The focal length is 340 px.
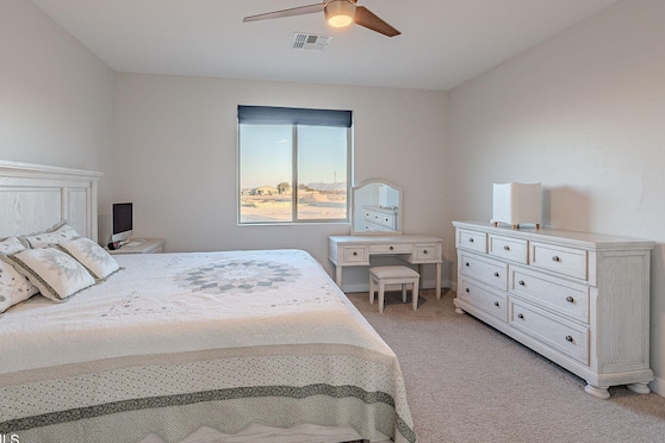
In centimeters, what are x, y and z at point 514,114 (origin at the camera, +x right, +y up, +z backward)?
(185, 110, -353)

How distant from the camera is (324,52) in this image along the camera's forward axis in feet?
10.8

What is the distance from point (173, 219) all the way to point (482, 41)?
3.74 m

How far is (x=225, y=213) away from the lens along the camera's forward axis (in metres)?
4.09

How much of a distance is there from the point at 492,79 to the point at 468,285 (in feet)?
7.47

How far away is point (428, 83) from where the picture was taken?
14.2ft

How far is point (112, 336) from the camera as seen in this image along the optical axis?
1.41 meters

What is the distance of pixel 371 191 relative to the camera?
4.52m

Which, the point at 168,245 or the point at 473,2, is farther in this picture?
the point at 168,245

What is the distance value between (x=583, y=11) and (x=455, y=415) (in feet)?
9.90

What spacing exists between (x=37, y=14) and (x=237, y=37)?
4.83 feet

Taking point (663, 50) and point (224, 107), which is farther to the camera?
point (224, 107)

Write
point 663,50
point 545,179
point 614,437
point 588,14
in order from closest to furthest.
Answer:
point 614,437, point 663,50, point 588,14, point 545,179

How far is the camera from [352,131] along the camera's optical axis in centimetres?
440

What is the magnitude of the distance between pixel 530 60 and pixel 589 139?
1.04 metres

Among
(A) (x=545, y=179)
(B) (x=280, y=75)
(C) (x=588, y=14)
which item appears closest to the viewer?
(C) (x=588, y=14)

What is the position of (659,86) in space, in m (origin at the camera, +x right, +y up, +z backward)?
(2.12, 0.89, -2.29)

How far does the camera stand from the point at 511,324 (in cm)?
300

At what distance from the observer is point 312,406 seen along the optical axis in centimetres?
156

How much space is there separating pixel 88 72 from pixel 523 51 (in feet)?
13.9

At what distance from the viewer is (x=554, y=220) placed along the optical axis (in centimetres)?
312

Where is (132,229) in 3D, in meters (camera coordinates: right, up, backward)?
(-2.35, -0.09, -3.84)

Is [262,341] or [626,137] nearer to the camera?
[262,341]
